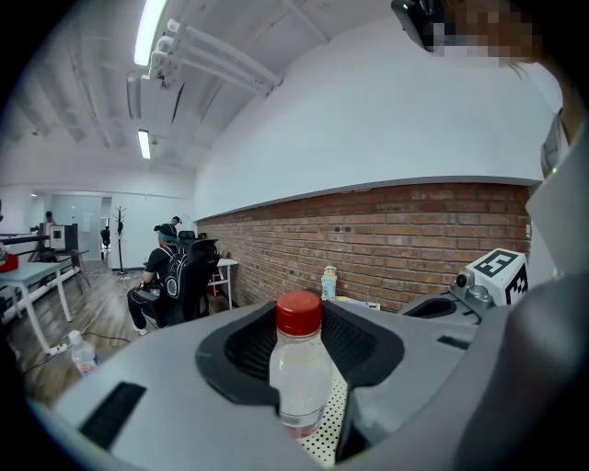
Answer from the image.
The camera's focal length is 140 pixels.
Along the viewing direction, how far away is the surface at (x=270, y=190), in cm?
113.0cm

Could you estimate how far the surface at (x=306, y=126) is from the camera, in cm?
87.8cm

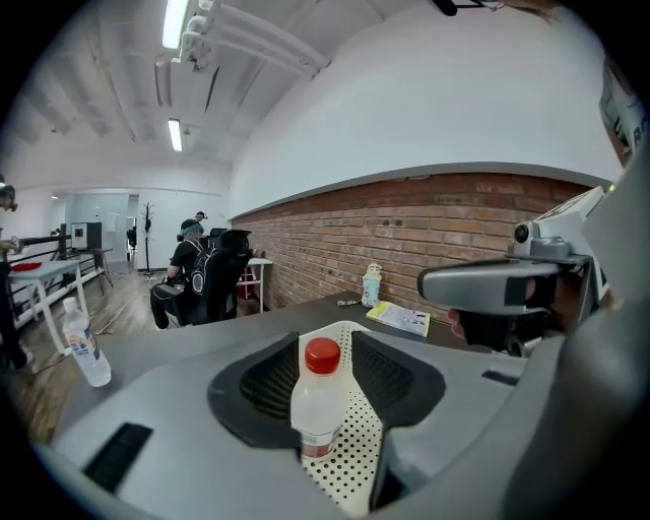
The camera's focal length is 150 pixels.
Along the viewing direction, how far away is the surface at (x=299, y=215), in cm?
141.0cm

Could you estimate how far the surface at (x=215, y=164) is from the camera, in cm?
343.0cm

